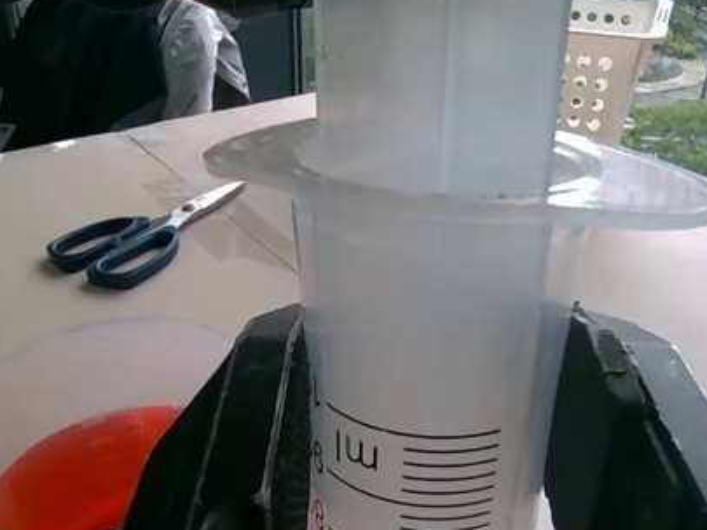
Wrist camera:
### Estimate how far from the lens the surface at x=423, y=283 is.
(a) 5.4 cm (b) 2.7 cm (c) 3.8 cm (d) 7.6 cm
d

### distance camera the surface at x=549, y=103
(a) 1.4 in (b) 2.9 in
b

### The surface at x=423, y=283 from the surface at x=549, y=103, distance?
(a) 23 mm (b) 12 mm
a

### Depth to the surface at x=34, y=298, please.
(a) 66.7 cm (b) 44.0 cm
b

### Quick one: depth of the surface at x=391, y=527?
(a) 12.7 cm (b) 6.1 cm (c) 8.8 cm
c

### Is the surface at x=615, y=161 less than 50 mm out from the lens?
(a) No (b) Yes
a

